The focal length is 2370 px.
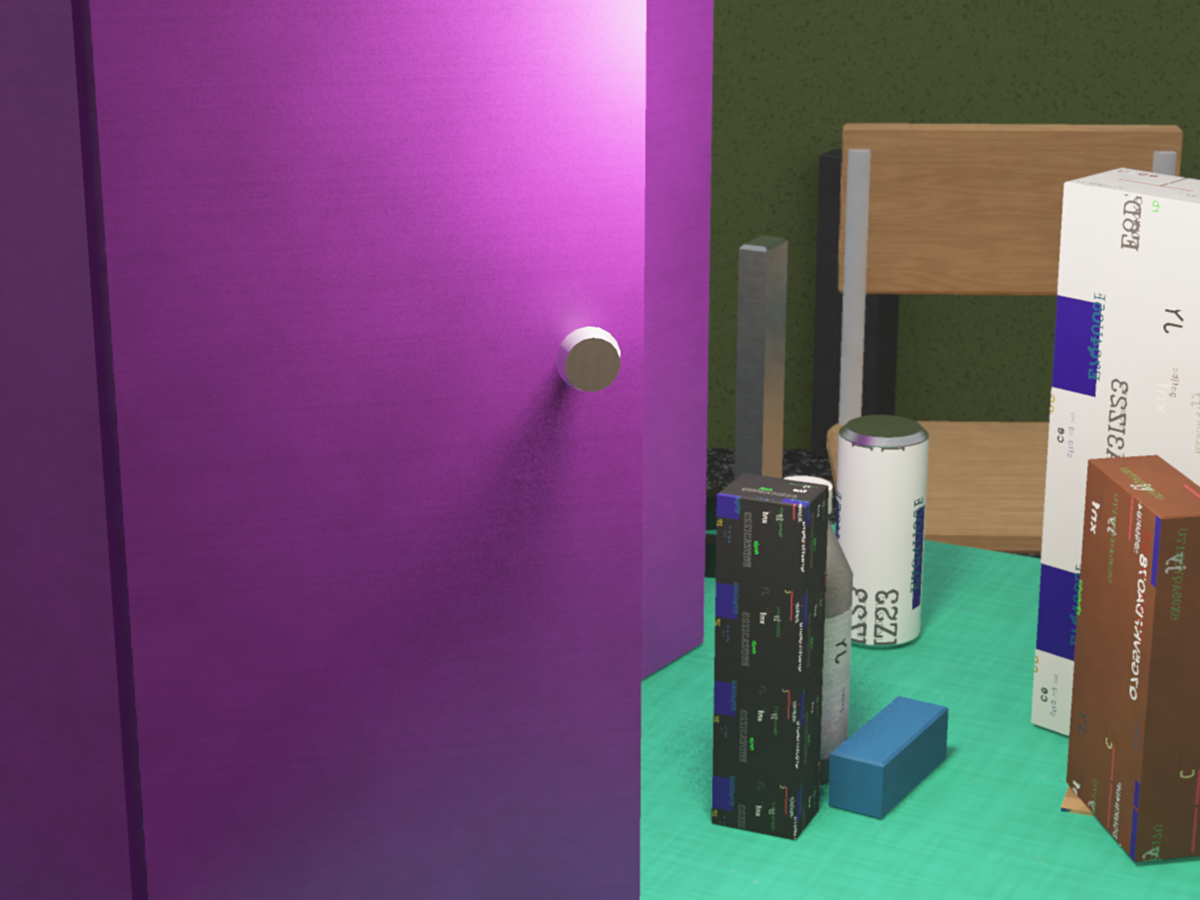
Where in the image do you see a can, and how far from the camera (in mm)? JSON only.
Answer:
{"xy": [883, 525], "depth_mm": 1393}

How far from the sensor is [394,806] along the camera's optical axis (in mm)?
1067

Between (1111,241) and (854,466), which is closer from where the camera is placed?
(1111,241)

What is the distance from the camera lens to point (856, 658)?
1410 millimetres

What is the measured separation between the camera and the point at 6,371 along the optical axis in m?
1.018

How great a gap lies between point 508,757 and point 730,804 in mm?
170

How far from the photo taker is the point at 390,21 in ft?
3.149

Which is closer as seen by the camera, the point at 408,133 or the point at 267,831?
the point at 408,133

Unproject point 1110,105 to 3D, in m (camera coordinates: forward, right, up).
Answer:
(4.241, 0.915, 0.618)

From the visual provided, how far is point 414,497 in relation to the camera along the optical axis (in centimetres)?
102.4

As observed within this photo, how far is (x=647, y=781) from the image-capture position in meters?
1.253

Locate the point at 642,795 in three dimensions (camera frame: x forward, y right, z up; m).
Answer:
(1.237, 0.022, -0.181)

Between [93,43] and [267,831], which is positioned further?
[267,831]

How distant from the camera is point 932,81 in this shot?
4.238m

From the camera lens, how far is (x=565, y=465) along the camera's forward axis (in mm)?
1036

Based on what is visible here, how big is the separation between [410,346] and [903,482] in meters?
0.467

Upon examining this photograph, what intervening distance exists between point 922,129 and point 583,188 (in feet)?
6.609

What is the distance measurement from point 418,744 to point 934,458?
194.5cm
